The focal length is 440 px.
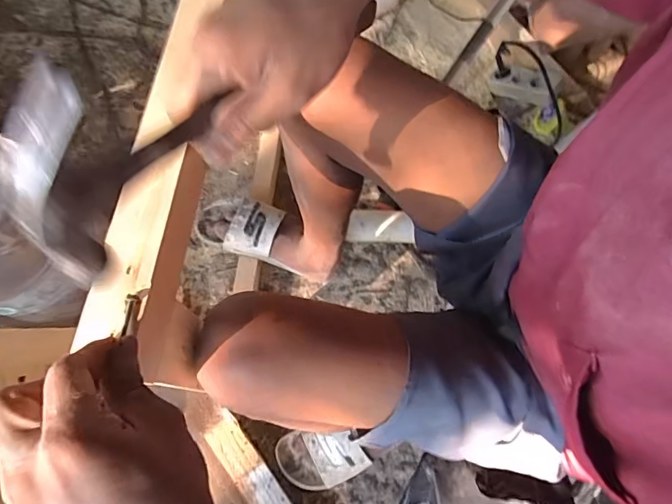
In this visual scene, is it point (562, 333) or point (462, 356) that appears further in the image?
point (462, 356)

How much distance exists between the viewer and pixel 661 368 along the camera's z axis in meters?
0.227

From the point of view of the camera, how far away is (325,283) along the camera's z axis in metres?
0.853

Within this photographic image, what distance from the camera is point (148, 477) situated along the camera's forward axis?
20.0 cm

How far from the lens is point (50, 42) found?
3.472ft

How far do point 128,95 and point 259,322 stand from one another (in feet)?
2.842

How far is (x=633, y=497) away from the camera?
0.862ft

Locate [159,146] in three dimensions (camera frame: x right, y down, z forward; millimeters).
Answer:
(-91, -55, 227)

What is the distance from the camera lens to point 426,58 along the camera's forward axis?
1.080m

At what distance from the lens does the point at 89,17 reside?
1096 mm

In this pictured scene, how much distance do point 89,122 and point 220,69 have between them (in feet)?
3.001

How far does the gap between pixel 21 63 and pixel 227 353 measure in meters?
1.071

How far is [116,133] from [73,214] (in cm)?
87.1

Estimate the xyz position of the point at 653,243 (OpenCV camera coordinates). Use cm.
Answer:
(16.6, -0.5, 23.0)

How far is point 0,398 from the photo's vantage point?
0.210 metres

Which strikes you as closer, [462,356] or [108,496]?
[108,496]

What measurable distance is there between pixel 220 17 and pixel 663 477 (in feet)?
1.102

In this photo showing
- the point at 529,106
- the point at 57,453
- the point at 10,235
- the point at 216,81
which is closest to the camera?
the point at 57,453

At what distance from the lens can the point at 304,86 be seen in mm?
236

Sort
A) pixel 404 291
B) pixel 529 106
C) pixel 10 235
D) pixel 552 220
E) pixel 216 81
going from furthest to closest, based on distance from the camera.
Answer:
1. pixel 529 106
2. pixel 404 291
3. pixel 10 235
4. pixel 552 220
5. pixel 216 81

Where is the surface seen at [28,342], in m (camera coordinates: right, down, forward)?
(-0.481, 0.141, 0.687)

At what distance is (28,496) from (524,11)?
1.215m

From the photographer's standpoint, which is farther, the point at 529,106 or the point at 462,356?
the point at 529,106
